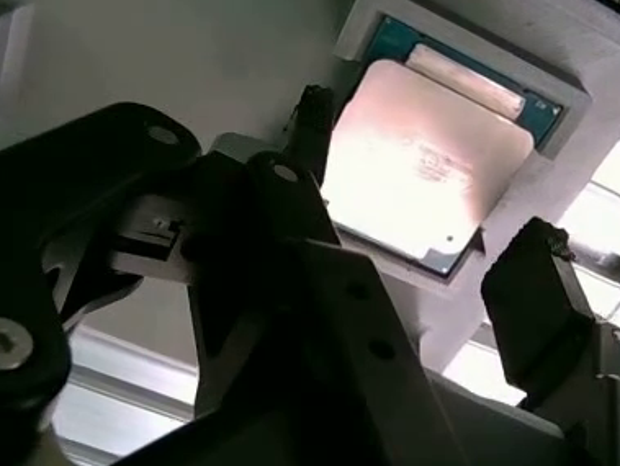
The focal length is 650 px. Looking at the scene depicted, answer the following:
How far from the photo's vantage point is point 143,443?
24.8 cm

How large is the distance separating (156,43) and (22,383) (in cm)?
11.2

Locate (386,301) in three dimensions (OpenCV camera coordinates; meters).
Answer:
(0.011, 0.009, 0.088)

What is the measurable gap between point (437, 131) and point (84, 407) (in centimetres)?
16.9

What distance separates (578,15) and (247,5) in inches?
2.89

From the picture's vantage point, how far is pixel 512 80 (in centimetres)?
14.1

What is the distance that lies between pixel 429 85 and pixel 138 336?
0.12 metres

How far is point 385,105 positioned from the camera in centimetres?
14.4

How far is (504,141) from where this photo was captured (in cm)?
14.5

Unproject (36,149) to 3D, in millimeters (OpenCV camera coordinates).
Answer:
(-38, -12, 95)

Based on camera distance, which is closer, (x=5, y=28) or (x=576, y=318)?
(x=576, y=318)

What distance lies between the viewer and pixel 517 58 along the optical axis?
0.14 m

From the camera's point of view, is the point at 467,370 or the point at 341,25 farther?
the point at 467,370

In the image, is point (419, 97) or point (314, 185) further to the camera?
point (419, 97)

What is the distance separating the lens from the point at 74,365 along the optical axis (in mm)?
234

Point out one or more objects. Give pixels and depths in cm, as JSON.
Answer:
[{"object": "cpu", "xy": [421, 162], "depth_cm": 15.0}]

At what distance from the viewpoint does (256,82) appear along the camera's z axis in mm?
161

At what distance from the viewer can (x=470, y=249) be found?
0.542ft
